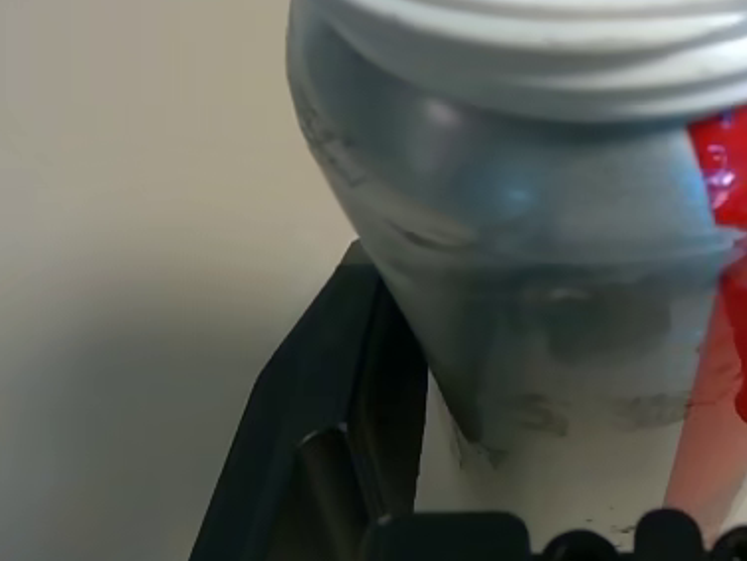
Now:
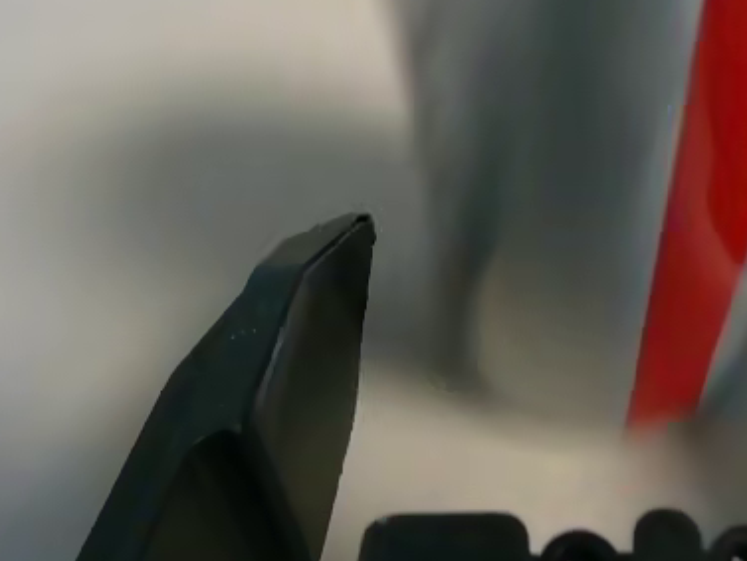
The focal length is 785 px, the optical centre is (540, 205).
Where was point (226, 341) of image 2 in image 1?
on the gripper
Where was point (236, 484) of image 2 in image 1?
on the gripper
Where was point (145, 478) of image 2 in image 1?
on the gripper
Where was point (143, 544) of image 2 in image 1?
on the gripper
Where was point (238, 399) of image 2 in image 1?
on the gripper
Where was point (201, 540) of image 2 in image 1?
on the gripper
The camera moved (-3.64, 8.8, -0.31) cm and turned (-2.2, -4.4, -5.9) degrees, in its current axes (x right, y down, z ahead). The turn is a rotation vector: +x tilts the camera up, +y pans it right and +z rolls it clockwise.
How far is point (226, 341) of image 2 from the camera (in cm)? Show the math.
Match in image 1: it moves with the camera, so can't triangulate
Depth ≈ 8.3 cm
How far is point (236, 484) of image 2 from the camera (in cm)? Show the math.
Match in image 1: it moves with the camera, so can't triangulate
Depth ≈ 7.6 cm
